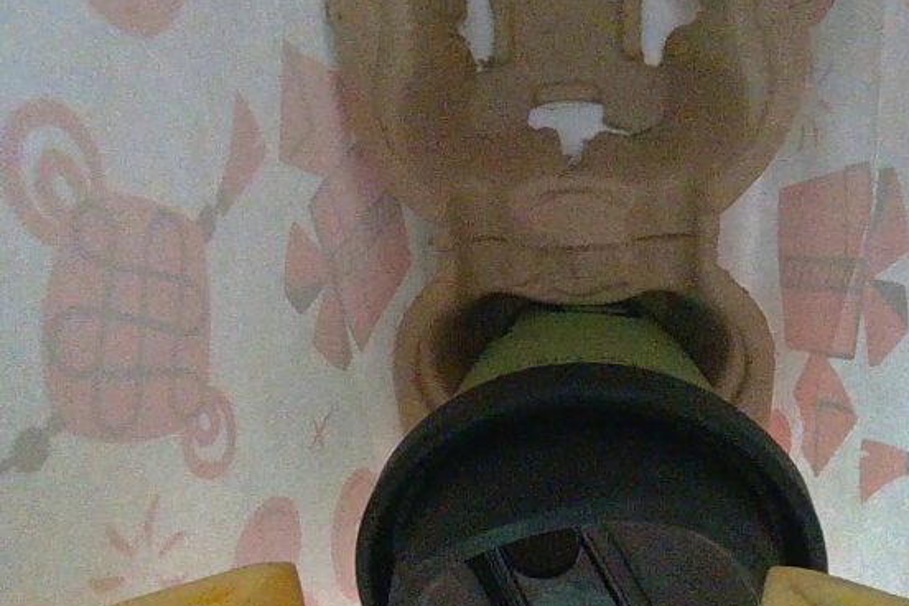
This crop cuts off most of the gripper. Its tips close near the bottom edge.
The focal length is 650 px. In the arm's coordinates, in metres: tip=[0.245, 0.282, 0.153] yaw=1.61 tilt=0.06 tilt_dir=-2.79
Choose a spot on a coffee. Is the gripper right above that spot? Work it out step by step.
Coffee: pixel (585, 531)
Spot straight below the gripper: (533, 596)
Error right in the picture ≈ 0.008 m
Error up in the picture ≈ 0.013 m
Picture right, in the arm's axes = (cos(yaw), sin(yaw)) = (cos(1.61), sin(1.61)) = (-0.039, 0.999)
Picture up, in the arm's axes = (-sin(yaw), cos(yaw)) = (-0.999, -0.039)
Move = error right × picture right + error up × picture up = 0.008 × (-0.039, 0.999) + 0.013 × (-0.999, -0.039) = (-0.013, 0.007) m
Goal = tip + move = (0.245, 0.282) + (-0.013, 0.007) = (0.232, 0.289) m
Length of the move = √((-0.013)² + 0.007²) = 0.015 m
Lined up (within 0.02 m)? 0.015 < 0.02, so yes
